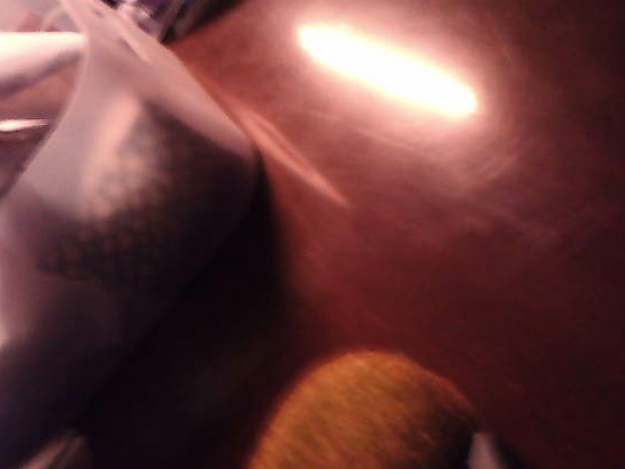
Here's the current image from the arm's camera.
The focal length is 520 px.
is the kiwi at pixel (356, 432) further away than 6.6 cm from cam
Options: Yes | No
Yes
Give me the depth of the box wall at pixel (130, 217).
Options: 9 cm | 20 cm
20 cm
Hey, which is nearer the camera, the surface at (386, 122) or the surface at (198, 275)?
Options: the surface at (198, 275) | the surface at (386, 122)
the surface at (386, 122)
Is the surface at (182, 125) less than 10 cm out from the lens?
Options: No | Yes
No
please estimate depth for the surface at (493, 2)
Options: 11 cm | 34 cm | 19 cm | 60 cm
19 cm
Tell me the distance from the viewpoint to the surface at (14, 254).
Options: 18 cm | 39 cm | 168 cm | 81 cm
18 cm
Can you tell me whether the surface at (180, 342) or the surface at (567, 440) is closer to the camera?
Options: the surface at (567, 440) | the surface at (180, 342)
the surface at (567, 440)
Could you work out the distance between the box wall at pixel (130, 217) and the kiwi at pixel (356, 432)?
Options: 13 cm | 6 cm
13 cm
